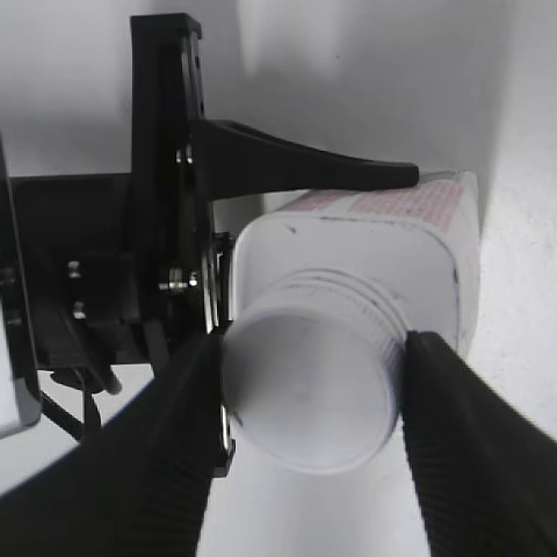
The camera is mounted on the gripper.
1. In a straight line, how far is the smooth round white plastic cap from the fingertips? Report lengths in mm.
5 mm
